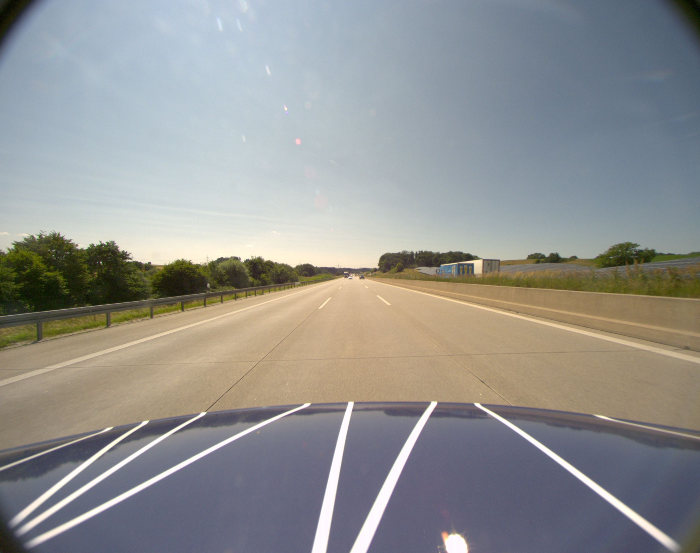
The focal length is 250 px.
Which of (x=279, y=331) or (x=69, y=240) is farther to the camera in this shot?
(x=69, y=240)

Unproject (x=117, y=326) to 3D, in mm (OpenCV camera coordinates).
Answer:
(-9746, 1950, 10239)

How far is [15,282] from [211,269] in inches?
1158

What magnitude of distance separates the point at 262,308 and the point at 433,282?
13220 millimetres

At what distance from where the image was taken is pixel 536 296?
826 cm

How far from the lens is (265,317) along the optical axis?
10621mm

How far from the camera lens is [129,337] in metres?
7.67

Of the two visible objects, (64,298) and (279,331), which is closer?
(279,331)

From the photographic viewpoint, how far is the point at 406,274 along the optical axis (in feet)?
97.5

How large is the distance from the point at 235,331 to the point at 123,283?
49.1 m

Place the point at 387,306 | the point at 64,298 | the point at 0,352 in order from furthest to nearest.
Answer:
the point at 64,298 > the point at 387,306 > the point at 0,352

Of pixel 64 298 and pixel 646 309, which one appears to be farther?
pixel 64 298

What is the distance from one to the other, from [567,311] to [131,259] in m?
62.1

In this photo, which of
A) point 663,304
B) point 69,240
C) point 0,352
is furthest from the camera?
point 69,240

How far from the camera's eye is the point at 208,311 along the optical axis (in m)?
13.3

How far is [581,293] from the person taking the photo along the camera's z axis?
6986 millimetres

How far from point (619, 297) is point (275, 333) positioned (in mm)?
9183

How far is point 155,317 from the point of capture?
12.2m

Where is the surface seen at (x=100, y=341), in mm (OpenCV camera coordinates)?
(-7277, 1817, 7143)

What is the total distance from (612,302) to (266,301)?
16.9m

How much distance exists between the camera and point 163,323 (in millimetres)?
9887

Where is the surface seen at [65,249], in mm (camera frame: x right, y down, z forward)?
(-41093, -4285, 35339)

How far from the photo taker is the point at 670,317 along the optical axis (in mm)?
4760
